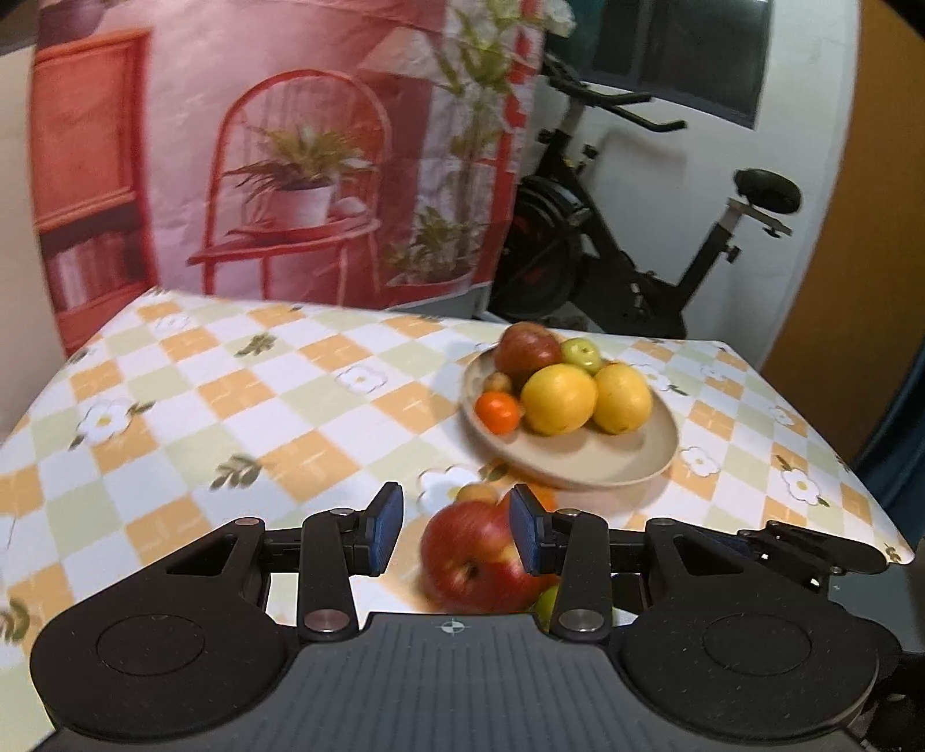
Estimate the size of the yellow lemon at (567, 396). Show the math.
Real span ~ 6.2 cm
Endpoints: (523, 409), (596, 388)
Apparent span = sqrt((596 - 523)**2 + (409 - 388)**2) = 76 px
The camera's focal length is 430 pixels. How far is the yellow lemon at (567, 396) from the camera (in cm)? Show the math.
Depth = focal length * real span / apparent span = 430 * 6.2 / 76 = 35.1 cm
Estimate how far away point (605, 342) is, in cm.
53.5
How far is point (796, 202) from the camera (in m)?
0.749
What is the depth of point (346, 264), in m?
0.958
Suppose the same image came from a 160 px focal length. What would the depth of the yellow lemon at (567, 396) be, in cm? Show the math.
Depth = focal length * real span / apparent span = 160 * 6.2 / 76 = 13.1 cm
